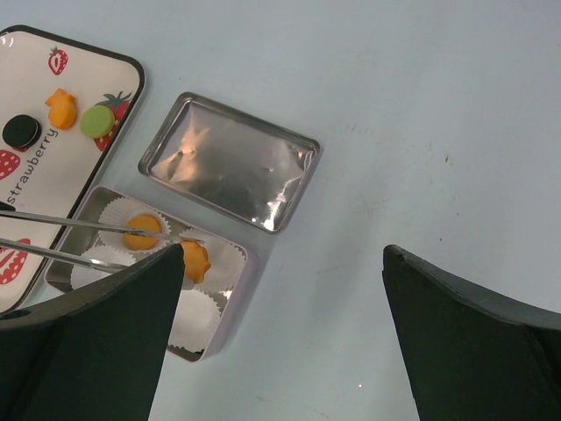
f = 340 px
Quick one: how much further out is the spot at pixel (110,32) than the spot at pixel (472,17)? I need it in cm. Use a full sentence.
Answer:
From the viewpoint, the spot at pixel (110,32) is farther than the spot at pixel (472,17) by approximately 7.5 cm.
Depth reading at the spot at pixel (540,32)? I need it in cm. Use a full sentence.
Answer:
The distance from the camera to the spot at pixel (540,32) comes out to 38.8 cm.
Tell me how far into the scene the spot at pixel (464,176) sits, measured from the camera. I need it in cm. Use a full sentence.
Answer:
The estimated depth of the spot at pixel (464,176) from the camera is 35.7 cm.
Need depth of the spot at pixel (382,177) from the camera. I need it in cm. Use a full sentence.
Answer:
The distance from the camera to the spot at pixel (382,177) is 37.0 cm.
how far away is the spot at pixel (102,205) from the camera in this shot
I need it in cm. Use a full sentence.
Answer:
Measured from the camera, the spot at pixel (102,205) is 37.2 cm away.
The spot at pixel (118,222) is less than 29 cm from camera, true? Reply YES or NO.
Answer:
NO
